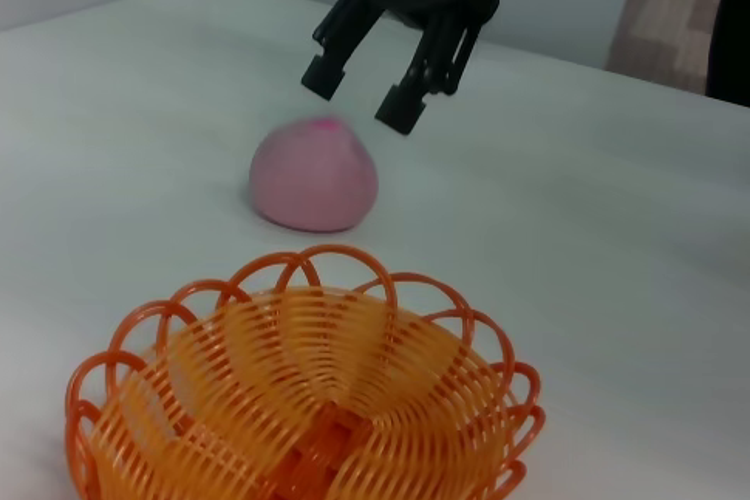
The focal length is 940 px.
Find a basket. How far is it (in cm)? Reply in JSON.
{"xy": [223, 424], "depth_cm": 29.3}
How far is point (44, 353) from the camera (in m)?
0.336
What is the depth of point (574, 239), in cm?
47.6
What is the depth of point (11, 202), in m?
0.433
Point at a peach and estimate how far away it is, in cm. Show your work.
Position in the image: (314, 175)
Edges: (249, 174), (376, 174)
Apparent size = 376 − 249 = 127 px
Physical size ≈ 6.0 cm
Distance from the camera = focal length × physical size ÷ apparent size = 940 × 6.0 ÷ 127 = 44.4 cm
